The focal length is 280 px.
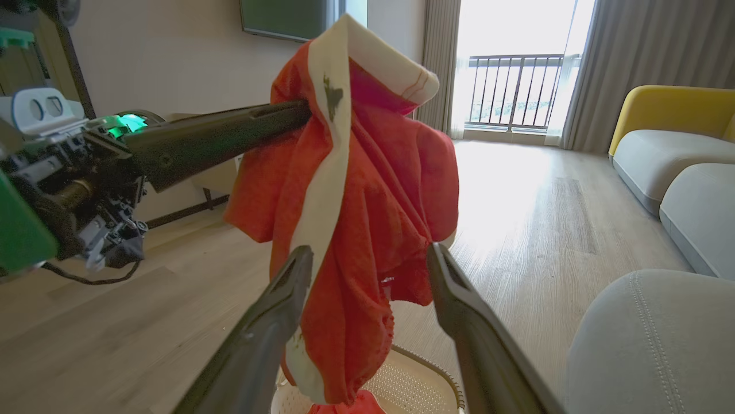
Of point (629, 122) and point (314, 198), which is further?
point (629, 122)

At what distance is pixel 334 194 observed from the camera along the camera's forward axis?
121 millimetres

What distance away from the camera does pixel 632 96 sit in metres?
2.04

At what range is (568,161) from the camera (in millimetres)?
2393

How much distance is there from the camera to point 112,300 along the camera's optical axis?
881mm

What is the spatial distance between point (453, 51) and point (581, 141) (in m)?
1.64

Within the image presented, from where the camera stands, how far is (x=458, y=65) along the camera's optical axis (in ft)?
10.43

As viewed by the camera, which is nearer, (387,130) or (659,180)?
(387,130)

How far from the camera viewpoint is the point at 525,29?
292.1 centimetres

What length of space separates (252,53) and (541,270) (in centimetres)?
176.5

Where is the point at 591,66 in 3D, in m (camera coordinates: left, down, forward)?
(-2.128, -1.352, 2.639)

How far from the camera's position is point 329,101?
0.12 m

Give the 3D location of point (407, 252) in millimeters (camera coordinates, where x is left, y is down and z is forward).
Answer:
(-21, 23, 145)

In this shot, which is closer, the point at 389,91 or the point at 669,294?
the point at 389,91

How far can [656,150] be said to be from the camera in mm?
1441

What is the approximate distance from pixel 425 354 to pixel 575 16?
3469 millimetres

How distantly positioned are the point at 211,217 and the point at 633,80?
3620mm
